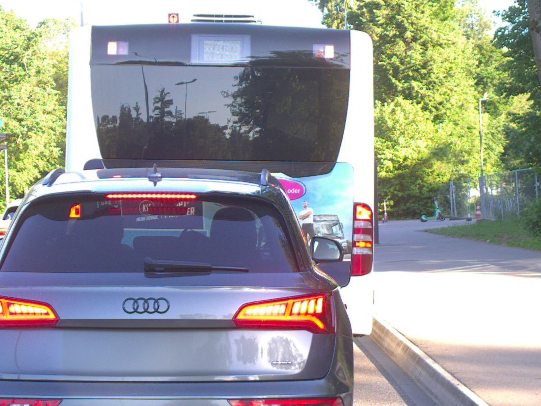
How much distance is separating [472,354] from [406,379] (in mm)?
648

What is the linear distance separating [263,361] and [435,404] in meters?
5.03

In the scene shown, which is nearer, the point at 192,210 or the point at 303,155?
the point at 192,210

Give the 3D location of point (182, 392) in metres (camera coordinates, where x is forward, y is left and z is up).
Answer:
(6.49, 0.37, -0.79)

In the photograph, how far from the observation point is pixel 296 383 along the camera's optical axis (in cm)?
660

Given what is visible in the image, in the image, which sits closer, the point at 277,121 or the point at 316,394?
the point at 316,394

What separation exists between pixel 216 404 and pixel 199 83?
615 cm

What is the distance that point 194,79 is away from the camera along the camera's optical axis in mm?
12392

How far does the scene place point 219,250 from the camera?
261 inches

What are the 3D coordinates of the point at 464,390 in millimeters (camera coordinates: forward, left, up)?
(10902, -1367, -1316)

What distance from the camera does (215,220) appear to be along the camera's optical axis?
6.83 m

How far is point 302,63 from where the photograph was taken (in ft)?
40.7

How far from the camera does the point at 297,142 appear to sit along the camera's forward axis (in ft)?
40.4

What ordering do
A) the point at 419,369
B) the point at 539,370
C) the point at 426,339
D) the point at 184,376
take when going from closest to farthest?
1. the point at 184,376
2. the point at 539,370
3. the point at 419,369
4. the point at 426,339

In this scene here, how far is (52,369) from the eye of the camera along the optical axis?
661 cm

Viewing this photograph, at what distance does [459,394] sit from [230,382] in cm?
473

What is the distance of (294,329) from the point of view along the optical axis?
6634 millimetres

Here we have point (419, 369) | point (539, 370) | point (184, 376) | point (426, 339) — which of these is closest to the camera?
point (184, 376)

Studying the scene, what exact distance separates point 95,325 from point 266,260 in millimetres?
1100

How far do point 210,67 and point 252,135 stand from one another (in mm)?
626

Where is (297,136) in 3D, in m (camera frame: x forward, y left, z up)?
(12.37, -0.22, 0.53)

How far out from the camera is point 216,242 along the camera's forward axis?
22.2 feet

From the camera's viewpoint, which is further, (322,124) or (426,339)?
(426,339)
